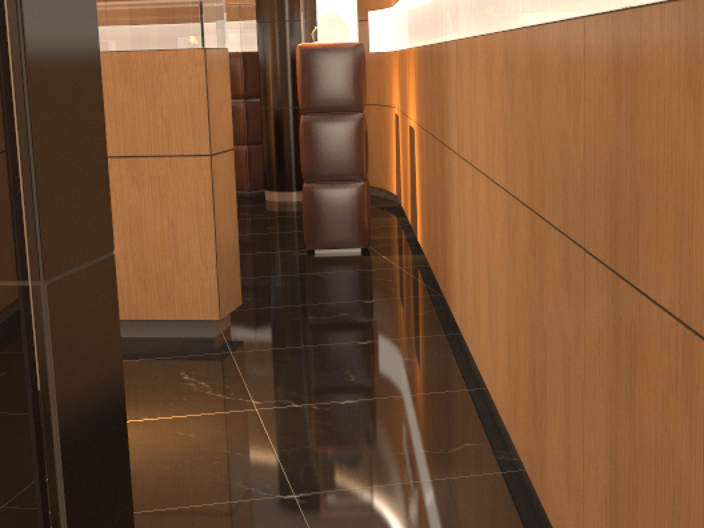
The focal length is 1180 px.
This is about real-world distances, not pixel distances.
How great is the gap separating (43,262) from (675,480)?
52.7 inches

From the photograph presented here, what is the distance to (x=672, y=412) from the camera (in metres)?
1.97

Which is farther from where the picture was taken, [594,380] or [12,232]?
[594,380]

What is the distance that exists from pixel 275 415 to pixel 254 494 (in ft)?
2.84

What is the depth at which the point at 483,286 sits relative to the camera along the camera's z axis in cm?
459

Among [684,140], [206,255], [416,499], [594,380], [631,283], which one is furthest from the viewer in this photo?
[206,255]

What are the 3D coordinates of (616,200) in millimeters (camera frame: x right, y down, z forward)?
(524, -125, 2329)

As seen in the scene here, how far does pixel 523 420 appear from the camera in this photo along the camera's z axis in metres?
3.66

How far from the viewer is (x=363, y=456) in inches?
163

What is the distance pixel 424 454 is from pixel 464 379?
99 cm

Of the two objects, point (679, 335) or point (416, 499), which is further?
point (416, 499)

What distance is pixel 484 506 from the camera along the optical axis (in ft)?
12.0

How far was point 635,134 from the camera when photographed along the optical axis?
85.3 inches

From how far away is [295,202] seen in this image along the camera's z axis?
39.0 ft

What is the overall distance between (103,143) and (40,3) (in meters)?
0.42

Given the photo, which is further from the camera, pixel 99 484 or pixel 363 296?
pixel 363 296

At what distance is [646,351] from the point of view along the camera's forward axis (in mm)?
2135

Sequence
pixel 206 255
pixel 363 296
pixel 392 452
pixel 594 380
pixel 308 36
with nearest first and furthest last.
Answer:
pixel 594 380 → pixel 392 452 → pixel 206 255 → pixel 363 296 → pixel 308 36

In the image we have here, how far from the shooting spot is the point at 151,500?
380cm

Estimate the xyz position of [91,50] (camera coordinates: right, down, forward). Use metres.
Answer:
(-0.59, -0.49, 2.73)

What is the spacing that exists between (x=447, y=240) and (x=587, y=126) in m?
3.51

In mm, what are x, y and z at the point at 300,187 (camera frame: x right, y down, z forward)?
(-512, -767, 11902)

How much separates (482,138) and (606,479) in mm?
2186
